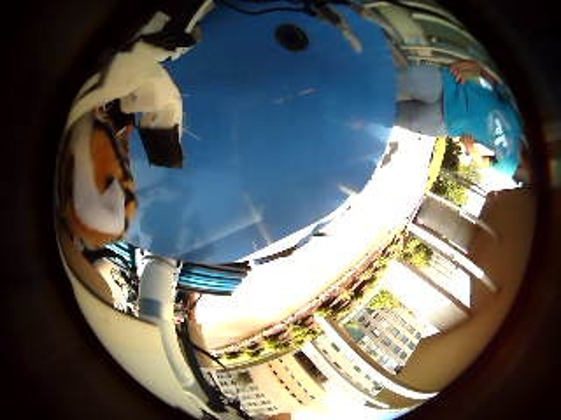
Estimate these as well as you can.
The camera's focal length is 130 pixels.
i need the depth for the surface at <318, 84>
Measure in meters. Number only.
0.228

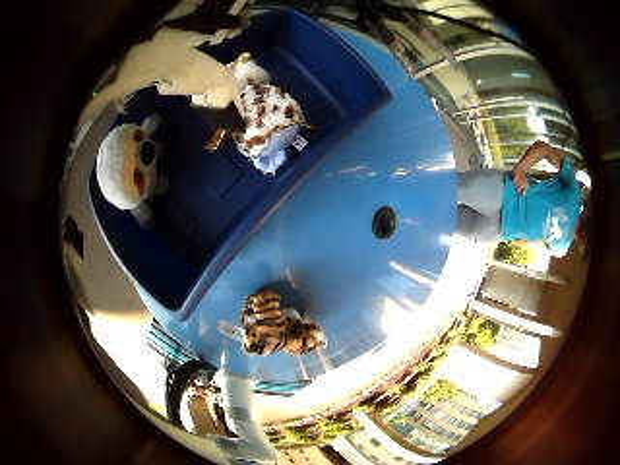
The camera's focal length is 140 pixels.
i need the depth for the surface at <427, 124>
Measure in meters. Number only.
0.349

